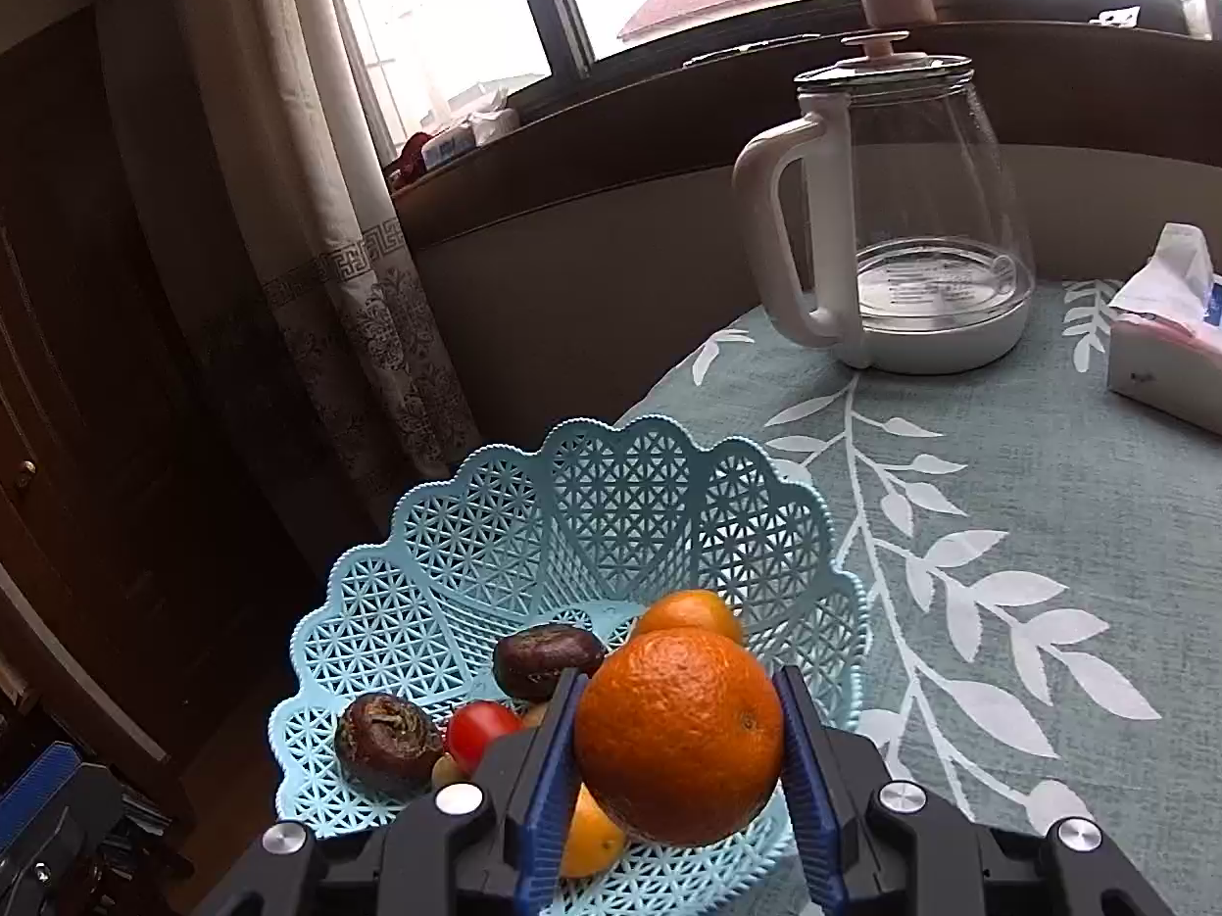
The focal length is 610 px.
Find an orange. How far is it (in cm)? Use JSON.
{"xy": [677, 716], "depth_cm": 9.2}
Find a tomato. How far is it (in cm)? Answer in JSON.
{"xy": [476, 725], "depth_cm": 17.8}
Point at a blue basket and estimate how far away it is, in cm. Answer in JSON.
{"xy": [579, 531], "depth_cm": 26.9}
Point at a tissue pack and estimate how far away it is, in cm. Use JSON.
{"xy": [1162, 318], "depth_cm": 23.1}
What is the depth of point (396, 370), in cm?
81.3
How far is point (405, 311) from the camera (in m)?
0.79
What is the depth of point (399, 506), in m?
0.25
